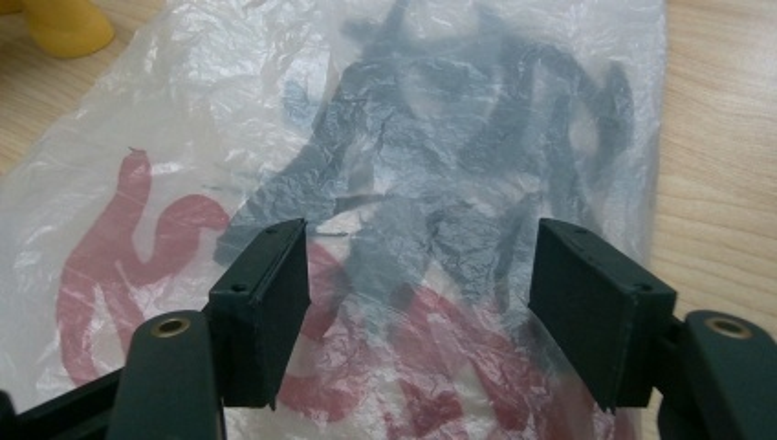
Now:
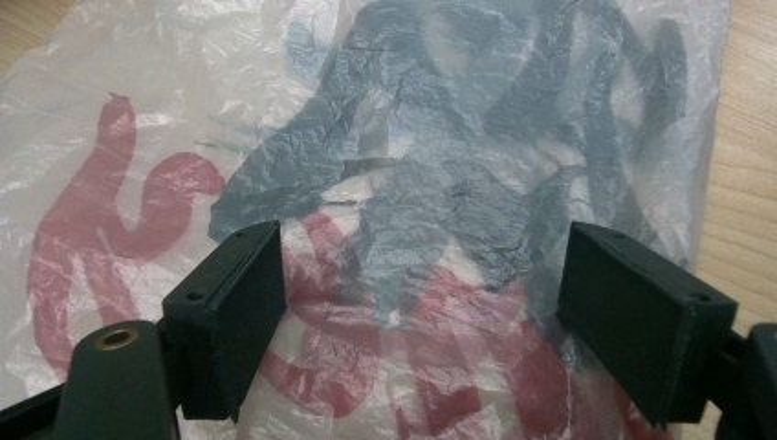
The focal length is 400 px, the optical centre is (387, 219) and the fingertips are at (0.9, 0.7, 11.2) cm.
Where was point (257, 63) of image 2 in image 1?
[258, 117]
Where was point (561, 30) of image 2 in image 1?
[523, 74]
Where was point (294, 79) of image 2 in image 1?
[290, 130]
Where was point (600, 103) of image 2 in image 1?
[560, 134]
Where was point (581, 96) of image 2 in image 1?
[544, 129]
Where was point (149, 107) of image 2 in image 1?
[163, 158]
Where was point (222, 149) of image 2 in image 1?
[227, 191]
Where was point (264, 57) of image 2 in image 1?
[264, 112]
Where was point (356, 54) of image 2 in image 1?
[343, 105]
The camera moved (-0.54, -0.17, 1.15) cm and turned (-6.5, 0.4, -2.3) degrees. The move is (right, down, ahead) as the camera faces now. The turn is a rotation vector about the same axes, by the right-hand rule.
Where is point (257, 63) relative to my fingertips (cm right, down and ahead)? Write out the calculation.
Match in image 1: (258, 117)
Lens distortion: small
With the camera's turn undone = (258, 117) rotated by (6.5, -0.4, 2.3) degrees = (255, 61)
Parallax in x = 255 - 257 = -2 px, too small to triangulate
Estimated depth ≈ 13.0 cm
Right of the camera = (x - centre x) · depth / focal length = (257 - 387) · 13.0 / 400 = -4.2 cm
Down from the camera = (y - centre y) · depth / focal length = (63 - 219) · 13.0 / 400 = -5.1 cm
Offset = (right, down, depth) - fingertips = (-4.2, -5.1, 13.0) - (0.9, 0.7, 11.2) = (-5.1, -5.8, 1.8) cm
Would closing now pinch that exact spot? no
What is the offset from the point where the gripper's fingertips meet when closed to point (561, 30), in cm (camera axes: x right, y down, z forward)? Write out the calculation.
Match in image 1: (523, 74)
Lens distortion: small
With the camera's turn undone = (523, 74) rotated by (6.5, -0.4, 2.3) degrees = (533, 27)
Parallax in x = 533 - 561 = -28 px
Pixels from centre = 533 - 387 = 146 px
Depth = (focal length · move right - pixels from centre · move ahead) / parallax = (400 · (-0.54) - 146 · 1.15) / (-28) = (-216 - 167.9) / (-28) = -383.9 / (-28) = 13.7 cm
Right of the camera = (x - centre x) · depth / focal length = (561 - 387) · 13.7 / 400 = 6.0 cm
Down from the camera = (y - centre y) · depth / focal length = (30 - 219) · 13.7 / 400 = -6.5 cm
Offset = (right, down, depth) - fingertips = (6.0, -6.5, 13.7) - (0.9, 0.7, 11.2) = (5.1, -7.2, 2.5) cm
Would closing now pinch that exact spot? no
